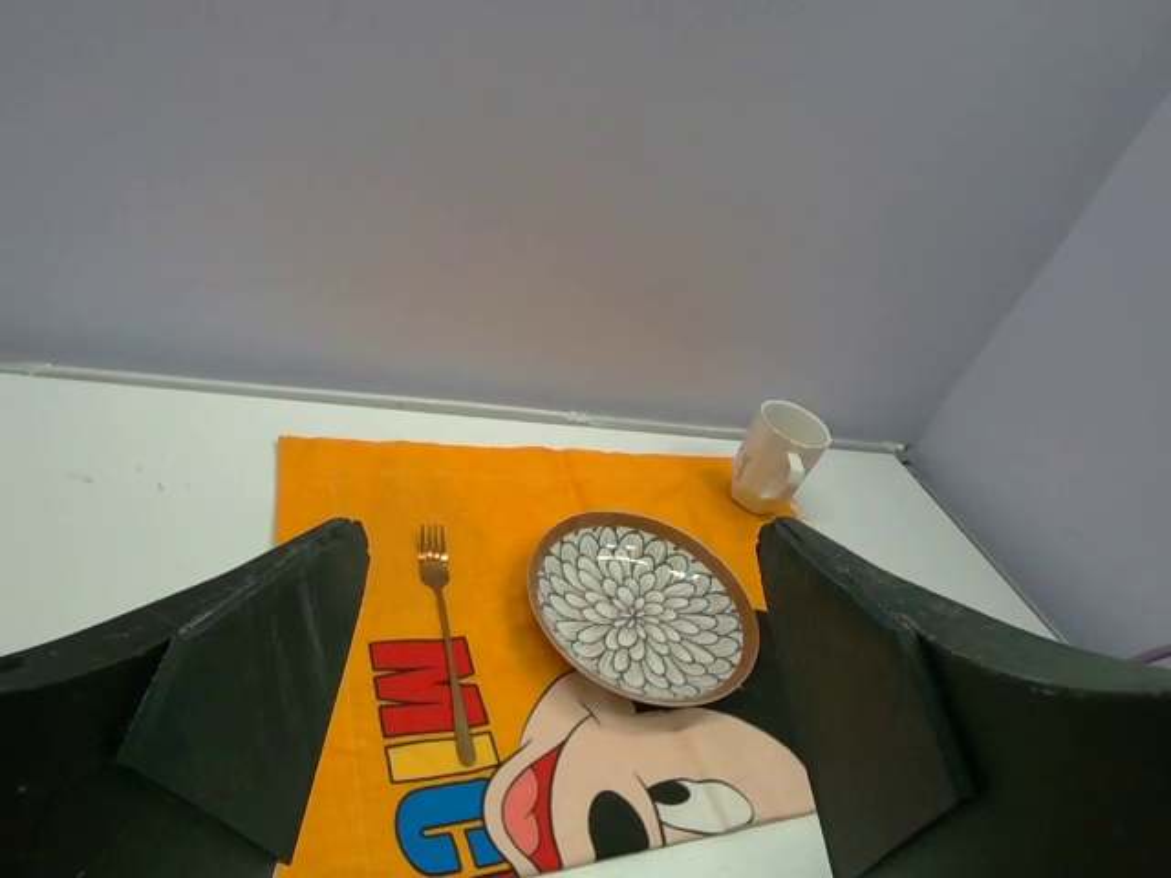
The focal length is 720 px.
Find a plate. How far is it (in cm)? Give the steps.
Pixel: (635, 602)
Edges: (535, 555), (752, 664)
Apparent span = √((752 - 535)² + (664 - 555)²) = 243 px
True span ≈ 20.2 cm
Depth = focal length × true span / apparent span = 720 × 20.2 / 243 = 59.9 cm
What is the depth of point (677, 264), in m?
0.776
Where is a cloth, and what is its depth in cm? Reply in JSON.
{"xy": [582, 776], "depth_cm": 49.3}
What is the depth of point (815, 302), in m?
0.860
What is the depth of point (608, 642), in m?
0.586
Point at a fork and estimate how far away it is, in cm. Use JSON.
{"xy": [432, 538], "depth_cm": 62.0}
